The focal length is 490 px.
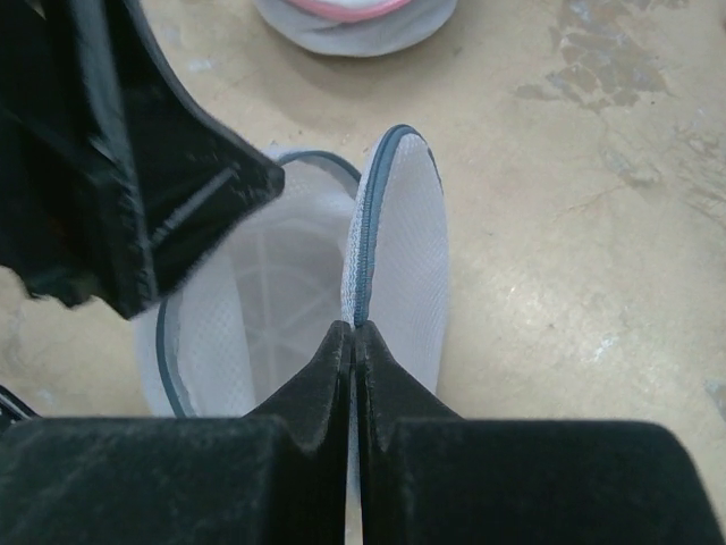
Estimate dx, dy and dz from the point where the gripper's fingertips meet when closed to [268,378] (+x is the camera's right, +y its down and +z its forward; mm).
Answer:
(-38, 28, 63)

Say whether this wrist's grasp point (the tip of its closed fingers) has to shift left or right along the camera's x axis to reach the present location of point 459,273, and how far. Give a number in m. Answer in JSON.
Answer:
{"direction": "right", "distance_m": 0.066}

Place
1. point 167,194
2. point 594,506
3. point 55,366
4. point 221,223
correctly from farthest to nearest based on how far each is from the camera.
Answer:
1. point 55,366
2. point 221,223
3. point 167,194
4. point 594,506

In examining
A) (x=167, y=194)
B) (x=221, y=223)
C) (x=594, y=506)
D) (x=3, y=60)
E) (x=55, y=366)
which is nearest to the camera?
(x=594, y=506)

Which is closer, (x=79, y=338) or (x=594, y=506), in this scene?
(x=594, y=506)

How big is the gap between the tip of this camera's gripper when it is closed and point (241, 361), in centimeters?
7.6

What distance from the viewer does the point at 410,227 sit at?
19.6cm

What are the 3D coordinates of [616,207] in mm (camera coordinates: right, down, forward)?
(175, -45, 340)

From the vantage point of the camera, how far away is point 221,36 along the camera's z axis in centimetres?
36.9

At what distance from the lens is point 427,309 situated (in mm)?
220

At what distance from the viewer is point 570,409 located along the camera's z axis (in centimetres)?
30.2

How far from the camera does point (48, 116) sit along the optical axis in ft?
0.368

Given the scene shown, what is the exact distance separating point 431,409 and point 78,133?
10.2 centimetres

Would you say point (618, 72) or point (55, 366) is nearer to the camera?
point (55, 366)

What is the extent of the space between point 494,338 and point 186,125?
0.766 ft

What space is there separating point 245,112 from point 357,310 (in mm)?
256

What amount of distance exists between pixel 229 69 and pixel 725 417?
406mm

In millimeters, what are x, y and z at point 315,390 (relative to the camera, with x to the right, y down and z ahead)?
(-9, 22, 91)

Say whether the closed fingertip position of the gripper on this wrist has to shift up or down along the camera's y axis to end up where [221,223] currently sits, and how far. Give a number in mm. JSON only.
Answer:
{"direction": "up", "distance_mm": 35}

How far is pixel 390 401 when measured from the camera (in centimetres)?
8.6

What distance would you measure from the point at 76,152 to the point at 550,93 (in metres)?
0.339

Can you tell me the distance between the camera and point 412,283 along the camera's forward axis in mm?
204

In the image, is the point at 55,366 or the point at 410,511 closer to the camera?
the point at 410,511

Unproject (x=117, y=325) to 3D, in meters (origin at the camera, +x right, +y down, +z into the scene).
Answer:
(-0.155, 0.033, 0.307)

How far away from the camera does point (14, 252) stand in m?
0.121

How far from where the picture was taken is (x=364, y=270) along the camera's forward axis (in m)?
0.147

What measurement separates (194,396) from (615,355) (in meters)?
0.255
